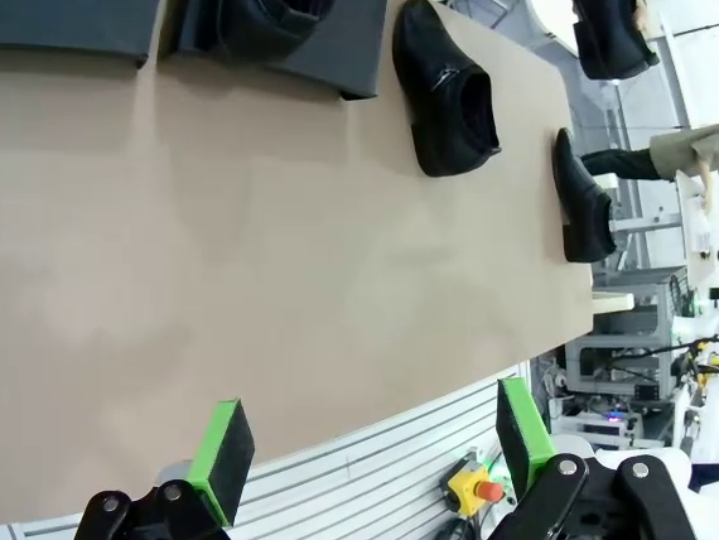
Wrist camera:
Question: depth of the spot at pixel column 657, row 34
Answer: Maybe 118.0 inches.

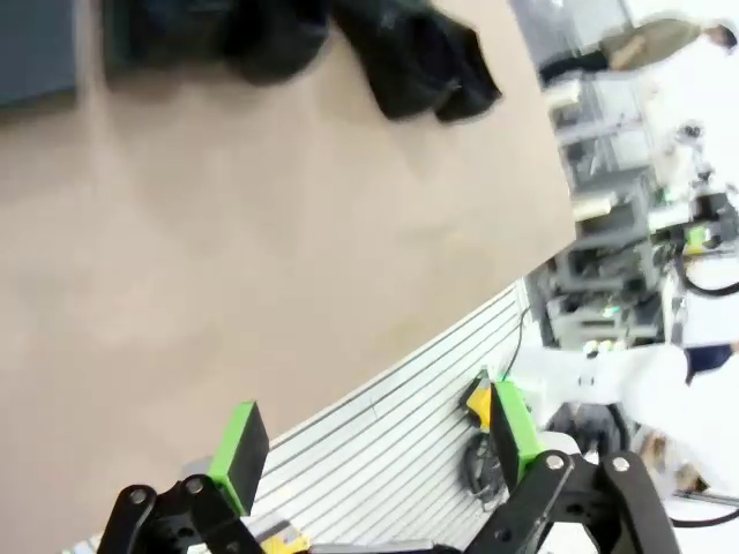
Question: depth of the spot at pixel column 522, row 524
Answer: Maybe 2.9 inches.

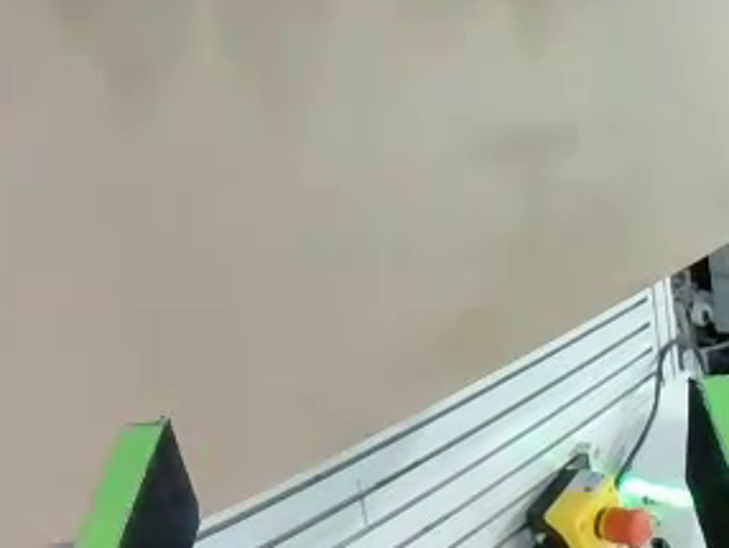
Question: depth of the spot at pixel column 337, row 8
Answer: Maybe 19.2 inches.

